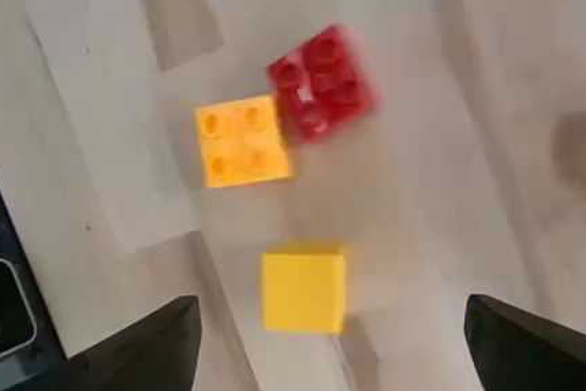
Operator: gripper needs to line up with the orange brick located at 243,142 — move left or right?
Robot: left
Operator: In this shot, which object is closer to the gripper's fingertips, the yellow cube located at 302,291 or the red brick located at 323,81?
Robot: the yellow cube
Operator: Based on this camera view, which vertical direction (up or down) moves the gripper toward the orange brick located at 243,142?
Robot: up
